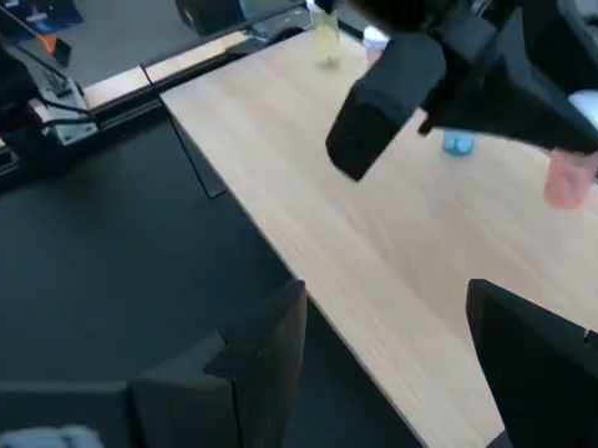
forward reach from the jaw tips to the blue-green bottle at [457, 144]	19.3 centimetres
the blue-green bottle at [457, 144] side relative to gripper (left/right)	Right
